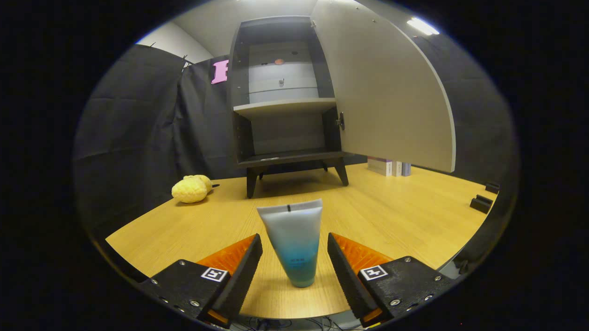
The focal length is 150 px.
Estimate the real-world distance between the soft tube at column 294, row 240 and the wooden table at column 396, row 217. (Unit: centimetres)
Around 27.7 centimetres, point to point.
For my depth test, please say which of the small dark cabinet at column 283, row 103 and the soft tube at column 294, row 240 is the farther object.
My answer is the small dark cabinet.
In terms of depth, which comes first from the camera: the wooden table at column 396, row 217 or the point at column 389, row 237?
The point at column 389, row 237 is closer to the camera.
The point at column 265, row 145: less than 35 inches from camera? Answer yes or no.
yes
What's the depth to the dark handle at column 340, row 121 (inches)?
Around 16.8 inches.
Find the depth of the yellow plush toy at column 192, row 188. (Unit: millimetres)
About 437 millimetres.
